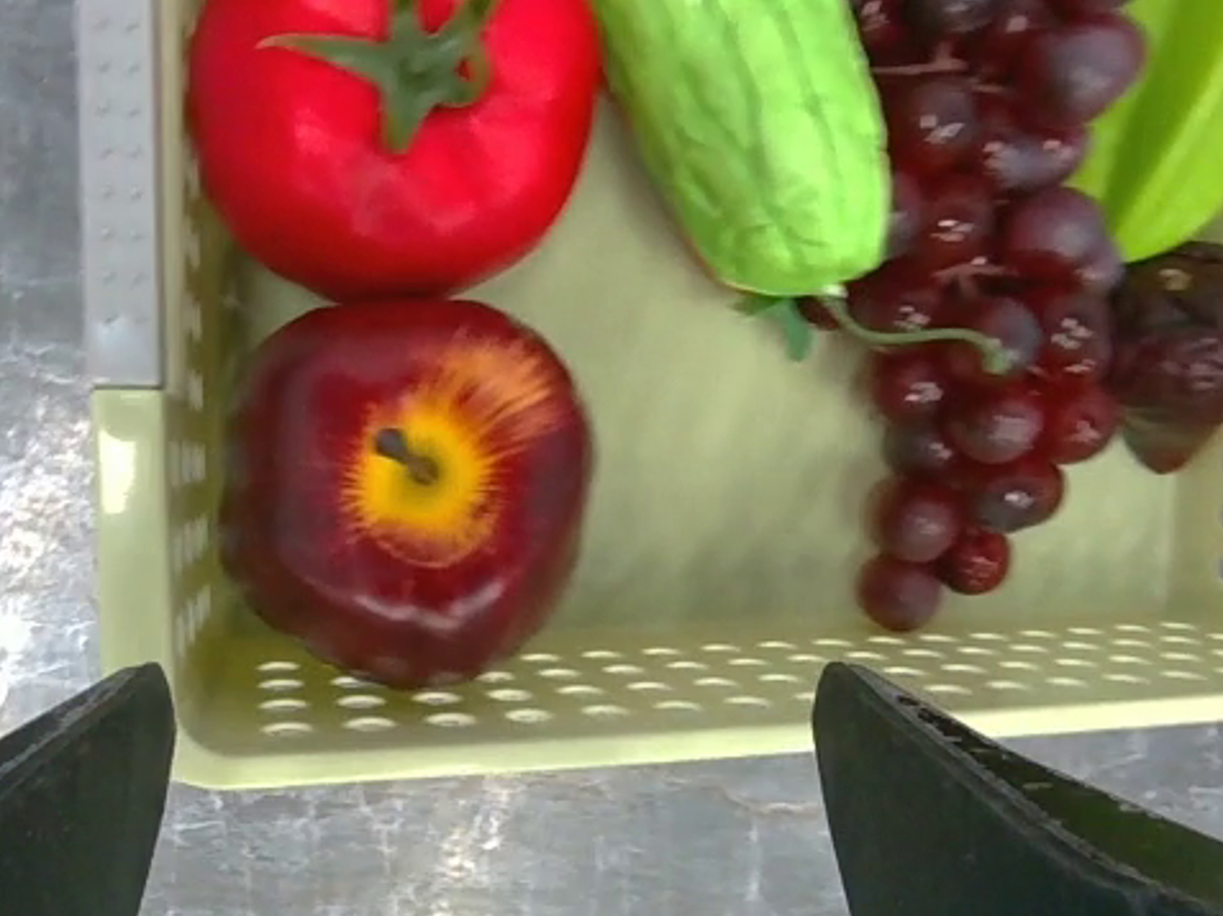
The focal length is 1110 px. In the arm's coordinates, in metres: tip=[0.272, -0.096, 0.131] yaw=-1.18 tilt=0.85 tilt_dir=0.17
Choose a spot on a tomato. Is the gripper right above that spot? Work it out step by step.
Tomato: pixel (391, 98)
Going straight down, the gripper lands at: (436, 653)
Offset right in the picture ≈ -0.005 m
Offset up in the picture ≈ 0.096 m
Picture right, in the arm's axes = (cos(yaw), sin(yaw)) = (cos(-1.18), sin(-1.18)) = (0.381, -0.925)
Picture up, in the arm's axes = (-sin(yaw), cos(yaw)) = (0.925, 0.381)
Move = offset right × picture right + offset up × picture up = -0.005 × (0.381, -0.925) + 0.096 × (0.925, 0.381) = (0.087, 0.041) m
Goal = tip + move = (0.272, -0.096) + (0.087, 0.041) = (0.359, -0.055) m
Length of the move = √(0.087² + 0.041²) = 0.096 m
Lined up (within 0.02 m)? 0.096 ≥ 0.02, so no
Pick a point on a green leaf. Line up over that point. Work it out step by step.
Green leaf: pixel (1211, 80)
Going straight down, the gripper lands at: (436, 653)
Offset right in the picture ≈ 0.182 m
Offset up in the picture ≈ 0.119 m
Picture right, in the arm's axes = (cos(yaw), sin(yaw)) = (cos(-1.18), sin(-1.18)) = (0.381, -0.925)
Picture up, in the arm's axes = (-sin(yaw), cos(yaw)) = (0.925, 0.381)
Move = offset right × picture right + offset up × picture up = 0.182 × (0.381, -0.925) + 0.119 × (0.925, 0.381) = (0.179, -0.123) m
Goal = tip + move = (0.272, -0.096) + (0.179, -0.123) = (0.451, -0.219) m
Length of the move = √(0.179² + (-0.123)²) = 0.217 m
Lined up before the move (within 0.02 m)? 0.217 ≥ 0.02, so no
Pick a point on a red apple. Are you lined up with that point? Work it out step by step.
Red apple: pixel (403, 491)
Going straight down, the gripper lands at: (436, 653)
Offset right in the picture ≈ -0.006 m
Offset up in the picture ≈ 0.027 m
Picture right, in the arm's axes = (cos(yaw), sin(yaw)) = (cos(-1.18), sin(-1.18)) = (0.381, -0.925)
Picture up, in the arm's axes = (-sin(yaw), cos(yaw)) = (0.925, 0.381)
Move = offset right × picture right + offset up × picture up = -0.006 × (0.381, -0.925) + 0.027 × (0.925, 0.381) = (0.023, 0.016) m
Goal = tip + move = (0.272, -0.096) + (0.023, 0.016) = (0.295, -0.080) m
Length of the move = √(0.023² + 0.016²) = 0.028 m
Lined up (within 0.02 m)? 0.028 ≥ 0.02, so no
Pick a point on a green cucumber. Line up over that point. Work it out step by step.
Green cucumber: pixel (737, 93)
Going straight down, the gripper lands at: (436, 653)
Offset right in the picture ≈ 0.055 m
Offset up in the picture ≈ 0.097 m
Picture right, in the arm's axes = (cos(yaw), sin(yaw)) = (cos(-1.18), sin(-1.18)) = (0.381, -0.925)
Picture up, in the arm's axes = (-sin(yaw), cos(yaw)) = (0.925, 0.381)
Move = offset right × picture right + offset up × picture up = 0.055 × (0.381, -0.925) + 0.097 × (0.925, 0.381) = (0.111, -0.014) m
Goal = tip + move = (0.272, -0.096) + (0.111, -0.014) = (0.383, -0.110) m
Length of the move = √(0.111² + (-0.014)²) = 0.112 m
Lined up before the move (within 0.02 m)? 0.112 ≥ 0.02, so no
